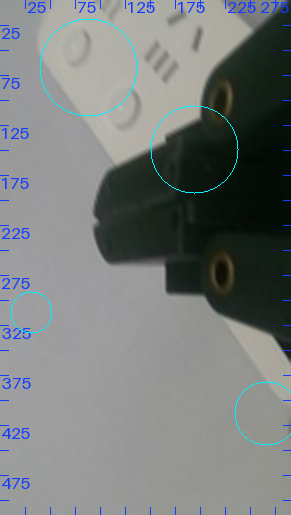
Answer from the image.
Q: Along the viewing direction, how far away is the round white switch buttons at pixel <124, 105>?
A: 20.4 cm
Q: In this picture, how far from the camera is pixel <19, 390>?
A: 27.8 cm
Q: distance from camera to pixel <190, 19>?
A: 19.0 cm
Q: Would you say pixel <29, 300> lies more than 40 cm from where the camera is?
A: no
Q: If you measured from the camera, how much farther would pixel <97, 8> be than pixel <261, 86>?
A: 15.5 cm
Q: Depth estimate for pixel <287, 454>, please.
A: 18.5 cm
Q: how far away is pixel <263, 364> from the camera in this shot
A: 16.3 cm
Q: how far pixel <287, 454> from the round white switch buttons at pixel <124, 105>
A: 14.4 cm
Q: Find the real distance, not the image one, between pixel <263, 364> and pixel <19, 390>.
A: 16.2 cm
